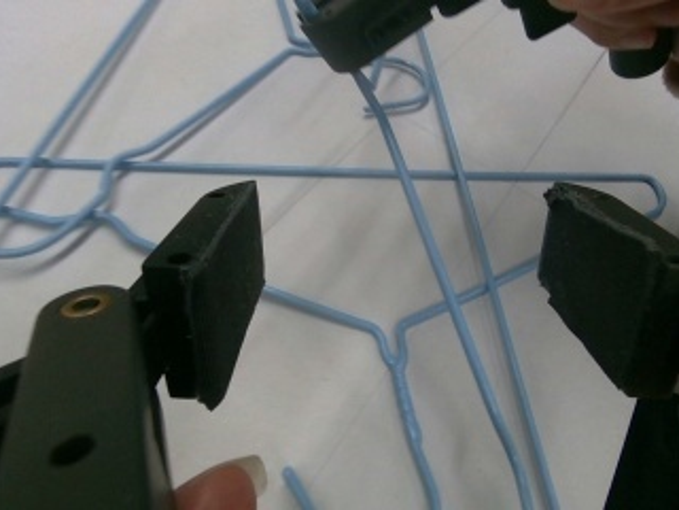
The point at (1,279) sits 21.5 cm from the camera.
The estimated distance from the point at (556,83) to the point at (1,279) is 36.8 cm.
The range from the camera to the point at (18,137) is 25.6 cm.
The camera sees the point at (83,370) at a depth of 6.0 cm.
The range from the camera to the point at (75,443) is 5.1 cm.
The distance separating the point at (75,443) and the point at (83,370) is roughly 1.1 cm.
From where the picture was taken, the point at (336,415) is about 20.0 cm away.
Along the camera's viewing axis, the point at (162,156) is 26.1 cm out.
